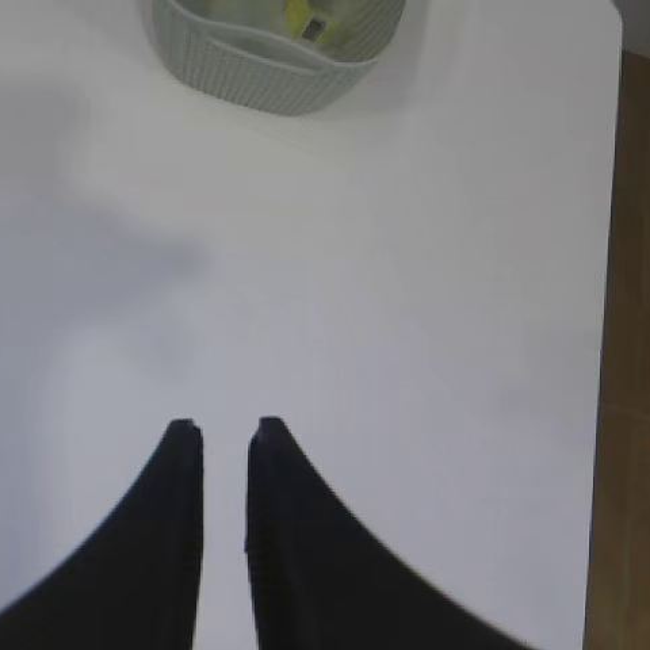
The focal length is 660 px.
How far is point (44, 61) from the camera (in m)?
0.45
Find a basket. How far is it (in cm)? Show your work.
Position in the image: (257, 67)
Endpoints: (163, 57), (375, 57)
Span in the image = 375 - 163 = 212 px
Physical span ~ 13.7 cm
Depth = focal length * physical span / span in the image = 660 * 13.7 / 212 = 42.7 cm
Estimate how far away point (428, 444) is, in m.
0.44
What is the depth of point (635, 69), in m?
1.55
